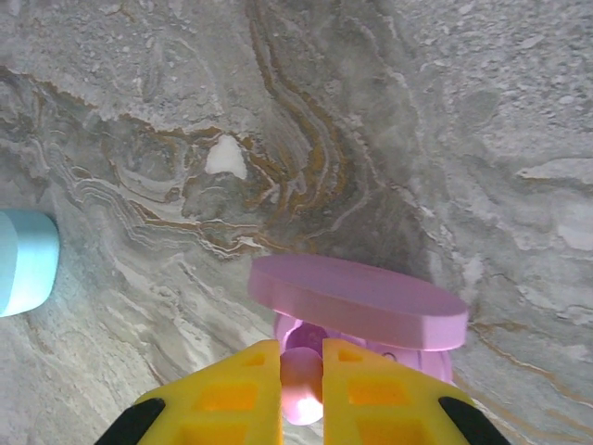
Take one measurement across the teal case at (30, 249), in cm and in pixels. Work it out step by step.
Actual size ≈ 5.5 cm
Edges: (30, 210), (30, 310)
Apparent size = 310 − 210 = 100 px
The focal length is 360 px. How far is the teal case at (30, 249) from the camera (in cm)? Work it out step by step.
Depth = focal length × actual size / apparent size = 360 × 5.5 / 100 = 19.8 cm
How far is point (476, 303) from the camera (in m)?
0.117
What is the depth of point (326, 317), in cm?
8.2
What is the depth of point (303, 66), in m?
0.139
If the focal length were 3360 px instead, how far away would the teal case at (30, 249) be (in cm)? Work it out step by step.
Depth = focal length × actual size / apparent size = 3360 × 5.5 / 100 = 184.8 cm
